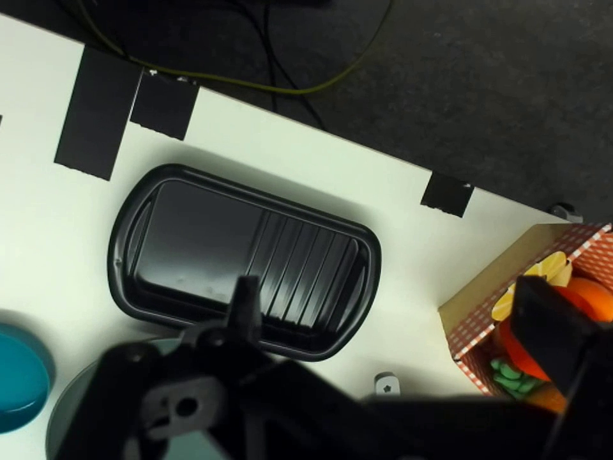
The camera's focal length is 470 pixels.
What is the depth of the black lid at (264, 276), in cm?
45.1
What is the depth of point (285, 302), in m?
0.485
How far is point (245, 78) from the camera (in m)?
1.137
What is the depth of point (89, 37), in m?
1.083
